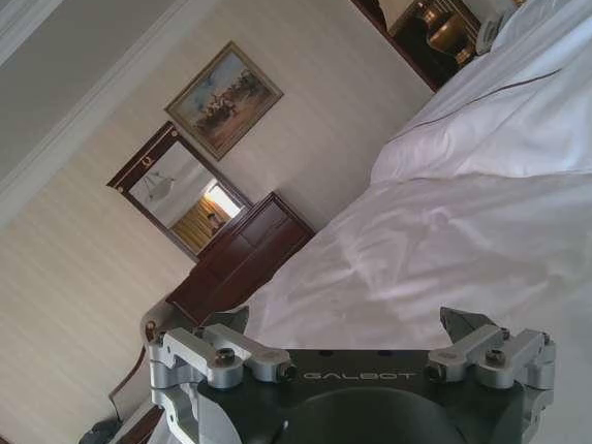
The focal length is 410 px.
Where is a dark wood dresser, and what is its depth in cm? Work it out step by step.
Pixel: (246, 254)
Opposite edges: (186, 314), (291, 209)
Size in pixels = √((291 − 186)² + (314 − 209)²) = 148 px
Physical size ≈ 114.6 cm
Depth = focal length × physical size ÷ size in pixels = 410 × 114.6 ÷ 148 = 317.5 cm
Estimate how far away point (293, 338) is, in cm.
74.7
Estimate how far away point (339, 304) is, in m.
0.715
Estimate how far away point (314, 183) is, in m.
3.508
